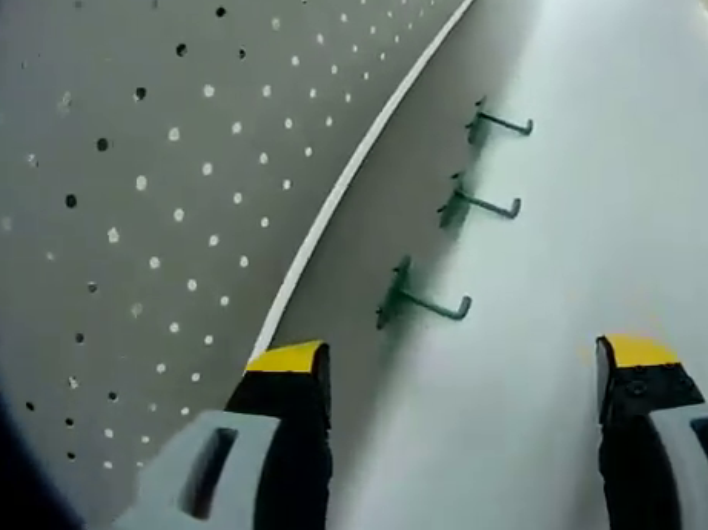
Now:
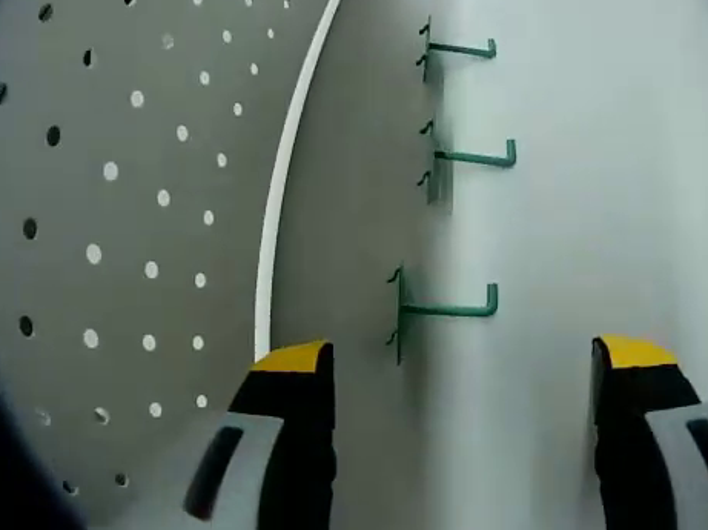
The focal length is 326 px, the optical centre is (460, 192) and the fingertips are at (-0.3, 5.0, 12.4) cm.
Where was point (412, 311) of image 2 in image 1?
[403, 297]
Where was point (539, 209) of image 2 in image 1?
[524, 254]
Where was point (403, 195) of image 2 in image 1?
[423, 215]
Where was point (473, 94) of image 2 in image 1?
[503, 160]
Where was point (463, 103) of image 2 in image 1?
[492, 165]
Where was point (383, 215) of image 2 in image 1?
[407, 225]
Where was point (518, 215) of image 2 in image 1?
[505, 254]
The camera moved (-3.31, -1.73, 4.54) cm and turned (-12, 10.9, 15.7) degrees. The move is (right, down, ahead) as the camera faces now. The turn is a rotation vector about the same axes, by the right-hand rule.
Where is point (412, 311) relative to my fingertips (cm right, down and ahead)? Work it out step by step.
In image 1: (403, 297)
Lens distortion: small
Without the rotation = (403, 297) rotated by (12, -10.9, -15.7) degrees = (363, 249)
Disparity in y = 249 - 311 = -62 px
Pixels from centre = 249 - 192 = 57 px
Depth = (focal length * move down - pixels from centre * move ahead) / disparity = (326 * (-1.73) - 57 * 4.54) / (-62) = (-563.98 - 258.78) / (-62) = -822.76 / (-62) = 13.3 cm
Right of the camera ~ -2.1 cm
Down from the camera ~ 5.1 cm
Offset = (right, down, depth) - fingertips = (-2.1, 5.1, 13.3) - (-0.3, 5.0, 12.4) = (-1.8, 0.1, 0.9) cm
Between the fingers? maybe
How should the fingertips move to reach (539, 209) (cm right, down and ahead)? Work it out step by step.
In image 1: (524, 254)
Lens distortion: small
Without the rotation = (524, 254) rotated by (12, -10.9, -15.7) degrees = (466, 174)
Disparity in x = 466 - 539 = -73 px
Pixels from centre = 466 - 460 = 6 px
Depth = (focal length * move right - pixels from centre * move ahead) / disparity = (326 * (-3.31) - 6 * 4.54) / (-73) = (-1079.06 - 27.24) / (-73) = -1106.3 / (-73) = 15.2 cm
Right of the camera = (x - centre x) * depth / focal length = (539 - 460) * 15.2 / 326 = 3.7 cm
Down from the camera = (y - centre y) * depth / focal length = (209 - 192) * 15.2 / 326 = 0.8 cm
Offset = (right, down, depth) - fingertips = (3.7, 0.8, 15.2) - (-0.3, 5.0, 12.4) = (4.0, -4.2, 2.8) cm
Between the fingers? no
